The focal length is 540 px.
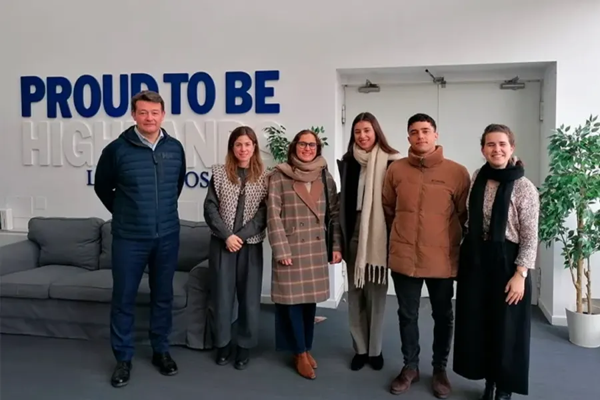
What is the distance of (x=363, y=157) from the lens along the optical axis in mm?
2984

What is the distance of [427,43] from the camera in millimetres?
4184

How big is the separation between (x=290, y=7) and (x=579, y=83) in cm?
230

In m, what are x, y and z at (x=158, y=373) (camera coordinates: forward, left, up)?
(3.20, 0.85, -1.04)

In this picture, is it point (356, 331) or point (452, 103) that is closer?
point (356, 331)

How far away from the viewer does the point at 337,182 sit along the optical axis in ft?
14.7

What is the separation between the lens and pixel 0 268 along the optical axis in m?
4.05

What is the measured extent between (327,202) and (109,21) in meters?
2.88

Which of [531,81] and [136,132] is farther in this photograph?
[531,81]

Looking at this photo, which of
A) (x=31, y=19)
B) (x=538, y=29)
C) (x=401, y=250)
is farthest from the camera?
(x=31, y=19)

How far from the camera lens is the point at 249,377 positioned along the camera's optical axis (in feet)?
10.3

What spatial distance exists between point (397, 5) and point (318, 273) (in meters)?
2.35

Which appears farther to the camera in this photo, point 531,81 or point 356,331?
point 531,81

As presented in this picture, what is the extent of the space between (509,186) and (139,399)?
7.21 feet

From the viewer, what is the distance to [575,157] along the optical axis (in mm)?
3531

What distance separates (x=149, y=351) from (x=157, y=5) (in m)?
2.88

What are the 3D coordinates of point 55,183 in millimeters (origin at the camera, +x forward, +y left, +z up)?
(4926, 2245, 150)

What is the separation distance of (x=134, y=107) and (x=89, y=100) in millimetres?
2118

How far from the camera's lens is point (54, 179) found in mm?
4926

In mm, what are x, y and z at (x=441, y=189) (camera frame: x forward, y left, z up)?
(2707, -712, 56)

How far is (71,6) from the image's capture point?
15.7 ft

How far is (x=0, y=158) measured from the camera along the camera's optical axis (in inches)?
198

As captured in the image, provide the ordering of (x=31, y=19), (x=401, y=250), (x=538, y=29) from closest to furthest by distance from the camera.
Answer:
(x=401, y=250), (x=538, y=29), (x=31, y=19)
